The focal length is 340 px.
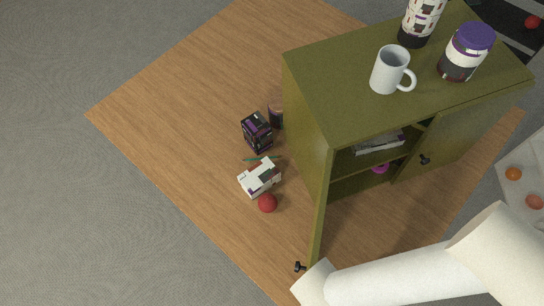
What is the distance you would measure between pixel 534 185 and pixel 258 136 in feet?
5.612

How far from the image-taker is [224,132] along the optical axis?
1.239m

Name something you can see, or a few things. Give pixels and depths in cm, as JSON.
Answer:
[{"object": "mug", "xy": [390, 75], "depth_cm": 72.6}, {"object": "box", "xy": [259, 178], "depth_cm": 107.8}, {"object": "jar", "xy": [465, 51], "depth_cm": 70.5}]

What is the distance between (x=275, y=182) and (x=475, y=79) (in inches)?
24.89

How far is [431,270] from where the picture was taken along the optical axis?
357 millimetres

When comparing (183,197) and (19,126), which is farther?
(19,126)

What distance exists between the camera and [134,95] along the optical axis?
1335mm

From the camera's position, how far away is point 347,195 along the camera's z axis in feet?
3.575

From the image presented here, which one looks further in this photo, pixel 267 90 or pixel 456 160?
pixel 267 90

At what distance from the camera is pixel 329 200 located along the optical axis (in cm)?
108.4

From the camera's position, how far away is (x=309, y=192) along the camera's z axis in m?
1.099

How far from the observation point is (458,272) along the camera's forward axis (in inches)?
13.27

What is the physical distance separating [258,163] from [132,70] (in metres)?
1.731

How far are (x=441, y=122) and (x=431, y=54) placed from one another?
18.1cm

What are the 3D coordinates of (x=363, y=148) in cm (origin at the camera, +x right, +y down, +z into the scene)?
(24.8, -1.2, 90.9)

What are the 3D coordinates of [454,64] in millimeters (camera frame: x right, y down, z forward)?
(402, -196, 744)

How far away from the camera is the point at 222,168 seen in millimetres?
1171
